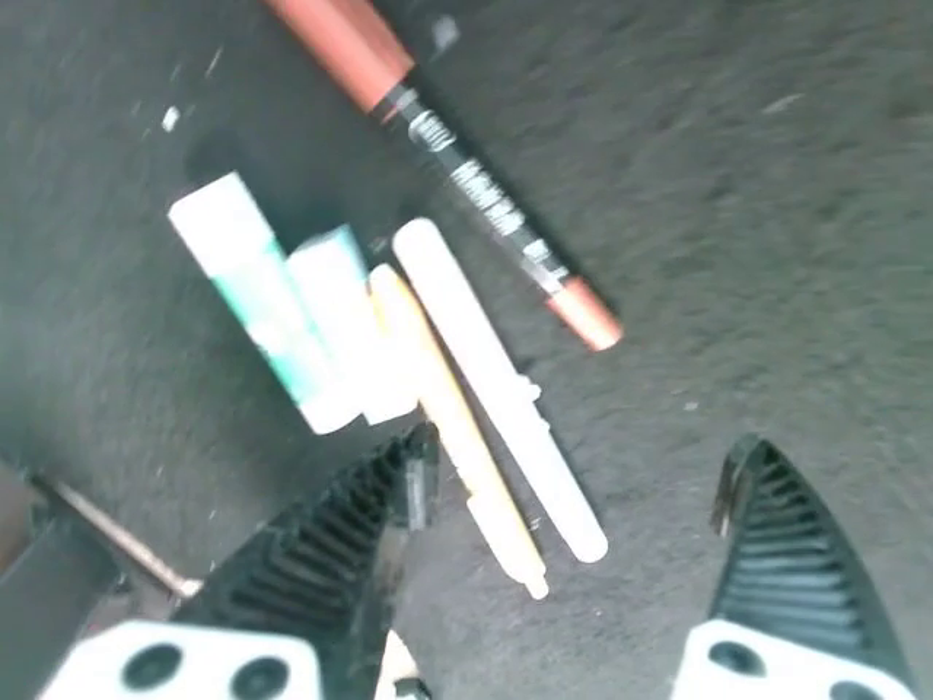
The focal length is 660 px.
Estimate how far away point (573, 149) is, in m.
0.20
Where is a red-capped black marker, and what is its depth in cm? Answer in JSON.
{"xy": [454, 175], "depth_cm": 19.0}
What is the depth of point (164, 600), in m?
0.27
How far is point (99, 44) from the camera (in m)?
0.18
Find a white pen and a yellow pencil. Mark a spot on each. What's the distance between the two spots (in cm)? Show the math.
White pen: at (496, 385), depth: about 22.4 cm
Yellow pencil: at (454, 439), depth: about 23.1 cm
Gap across the image: about 2.4 cm
Depth gap = 23.1 - 22.4 = 0.7 cm
Distance = sqrt(gap across the image^2 + depth gap^2) = sqrt(2.4^2 + 0.7^2) = 2.5 cm
